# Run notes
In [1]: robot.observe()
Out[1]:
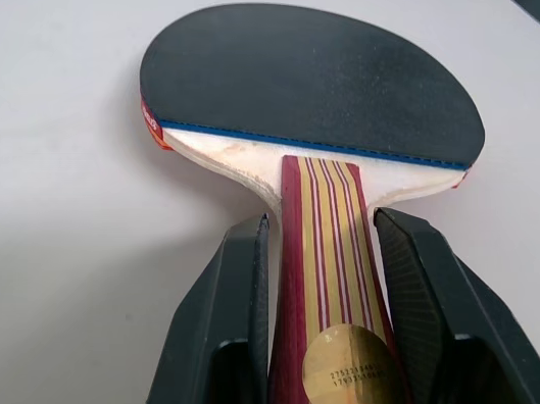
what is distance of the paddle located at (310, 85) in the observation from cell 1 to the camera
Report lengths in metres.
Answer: 0.148
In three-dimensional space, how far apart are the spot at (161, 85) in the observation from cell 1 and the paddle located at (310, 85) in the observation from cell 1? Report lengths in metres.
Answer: 0.053
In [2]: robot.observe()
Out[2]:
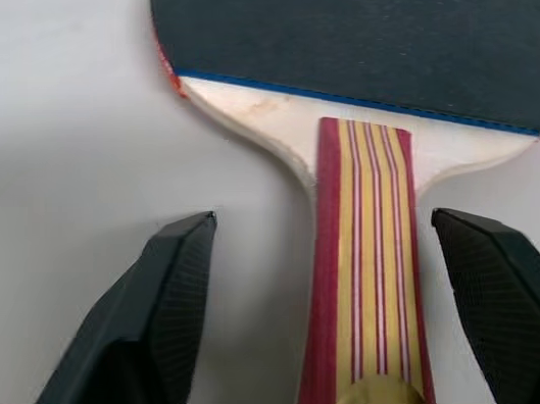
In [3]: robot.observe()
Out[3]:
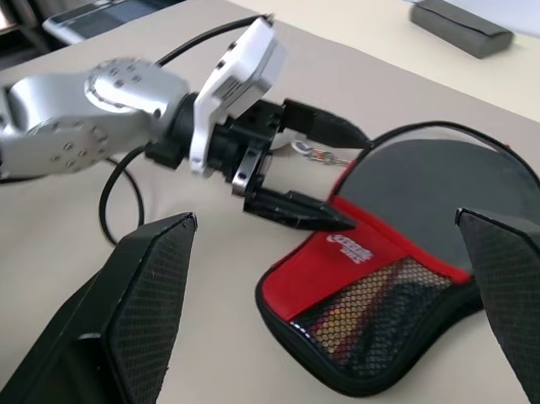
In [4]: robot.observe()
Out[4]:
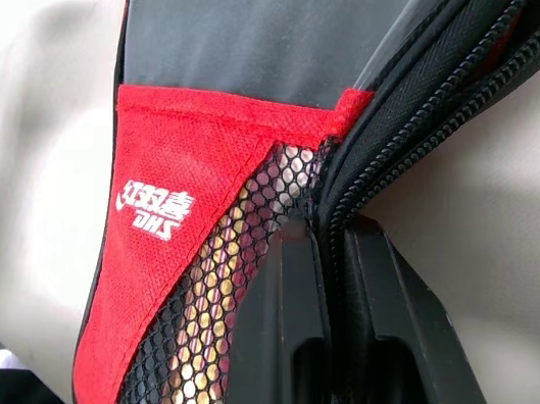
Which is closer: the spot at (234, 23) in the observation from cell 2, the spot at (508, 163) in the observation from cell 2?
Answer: spot at (234, 23) in the observation from cell 2
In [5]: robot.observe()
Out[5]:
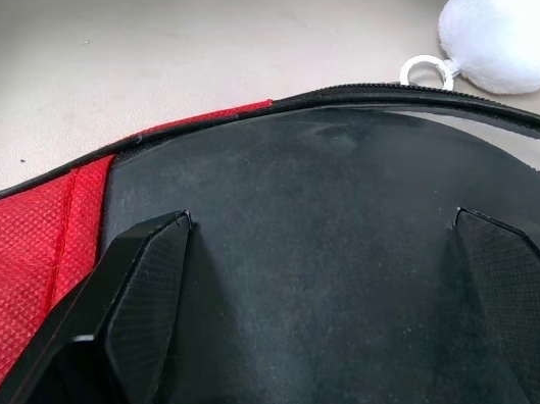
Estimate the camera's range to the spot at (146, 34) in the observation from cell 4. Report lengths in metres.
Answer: 0.155
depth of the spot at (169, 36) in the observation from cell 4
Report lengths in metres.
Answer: 0.147
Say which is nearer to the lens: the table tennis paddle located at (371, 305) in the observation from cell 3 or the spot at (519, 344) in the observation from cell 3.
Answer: spot at (519, 344) in the observation from cell 3
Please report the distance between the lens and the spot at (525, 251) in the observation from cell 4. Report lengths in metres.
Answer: 0.083
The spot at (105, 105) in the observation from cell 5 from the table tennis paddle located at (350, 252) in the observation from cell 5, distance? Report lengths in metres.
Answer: 0.113
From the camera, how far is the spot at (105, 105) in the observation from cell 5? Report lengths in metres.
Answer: 0.158
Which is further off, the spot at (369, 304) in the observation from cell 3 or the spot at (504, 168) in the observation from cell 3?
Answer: spot at (504, 168) in the observation from cell 3
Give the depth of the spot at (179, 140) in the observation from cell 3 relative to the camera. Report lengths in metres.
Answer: 0.290
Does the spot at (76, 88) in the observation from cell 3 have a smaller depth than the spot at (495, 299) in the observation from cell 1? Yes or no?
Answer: No.
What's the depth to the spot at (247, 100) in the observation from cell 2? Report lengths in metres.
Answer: 0.111
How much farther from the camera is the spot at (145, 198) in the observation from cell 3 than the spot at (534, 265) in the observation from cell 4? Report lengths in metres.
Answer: 0.304
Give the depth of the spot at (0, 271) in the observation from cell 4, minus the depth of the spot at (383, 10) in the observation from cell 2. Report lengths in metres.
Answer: 0.138
